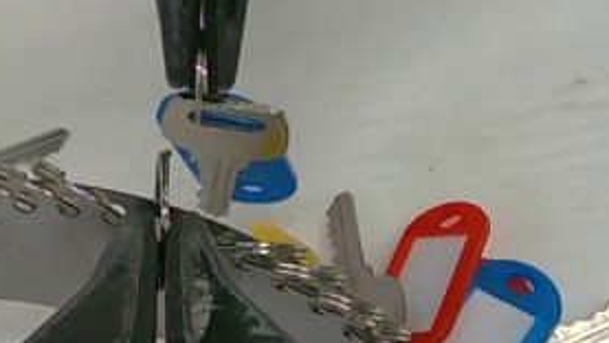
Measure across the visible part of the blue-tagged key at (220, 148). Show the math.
Physical span ≈ 2.0 cm
Edges: (183, 159), (289, 129)
Span in the image = √((289 − 183)² + (159 − 129)²) = 110 px
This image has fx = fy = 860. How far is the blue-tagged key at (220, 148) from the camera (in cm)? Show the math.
Distance from the camera = focal length × physical span / span in the image = 860 × 2.0 / 110 = 15.6 cm
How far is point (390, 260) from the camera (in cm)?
21.3
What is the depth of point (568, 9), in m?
0.24
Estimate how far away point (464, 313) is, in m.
0.19
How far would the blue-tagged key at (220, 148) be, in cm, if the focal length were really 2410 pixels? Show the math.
Distance from the camera = focal length × physical span / span in the image = 2410 × 2.0 / 110 = 43.8 cm
